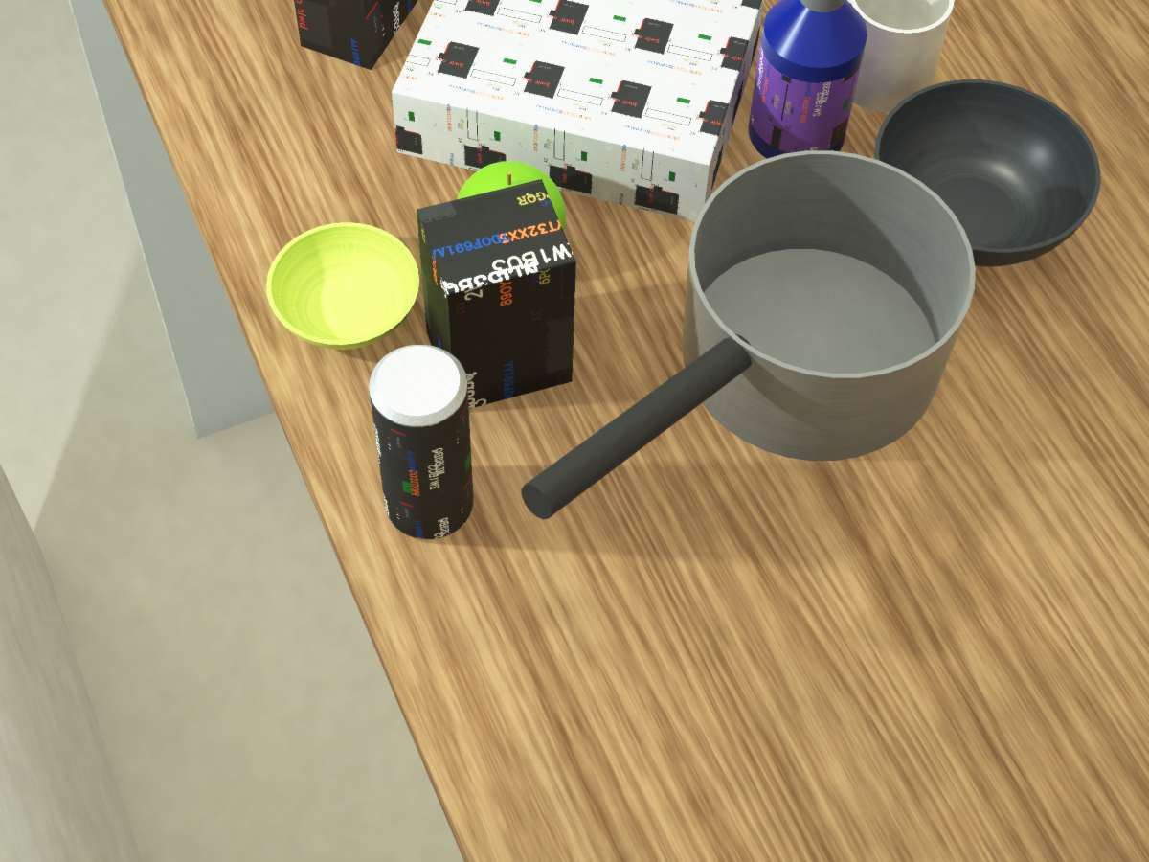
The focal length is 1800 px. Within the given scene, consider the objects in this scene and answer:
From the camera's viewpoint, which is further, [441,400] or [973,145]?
[973,145]

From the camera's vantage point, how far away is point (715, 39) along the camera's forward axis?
121.0 cm

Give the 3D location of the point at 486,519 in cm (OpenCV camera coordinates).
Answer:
(-5.2, 5.3, 107.9)

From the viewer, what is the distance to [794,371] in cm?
102.6

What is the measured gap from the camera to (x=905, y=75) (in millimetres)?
1229

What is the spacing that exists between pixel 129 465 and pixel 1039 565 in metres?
1.341

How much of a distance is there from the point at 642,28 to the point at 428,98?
15.6 centimetres

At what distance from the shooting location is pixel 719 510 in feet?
3.560

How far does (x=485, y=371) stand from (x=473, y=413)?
0.039 metres

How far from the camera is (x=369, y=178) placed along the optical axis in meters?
1.218

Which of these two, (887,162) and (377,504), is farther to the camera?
(887,162)

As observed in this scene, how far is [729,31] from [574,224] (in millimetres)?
169

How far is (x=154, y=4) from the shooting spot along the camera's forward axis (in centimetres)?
130.0

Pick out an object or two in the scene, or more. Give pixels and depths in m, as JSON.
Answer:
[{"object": "bowl", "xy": [996, 164], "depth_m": 1.226}]

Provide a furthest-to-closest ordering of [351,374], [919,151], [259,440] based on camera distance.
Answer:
1. [259,440]
2. [919,151]
3. [351,374]

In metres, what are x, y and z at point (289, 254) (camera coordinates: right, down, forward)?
(-0.182, -0.113, 1.150)

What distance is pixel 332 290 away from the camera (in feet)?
3.812

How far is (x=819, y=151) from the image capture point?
3.654 ft
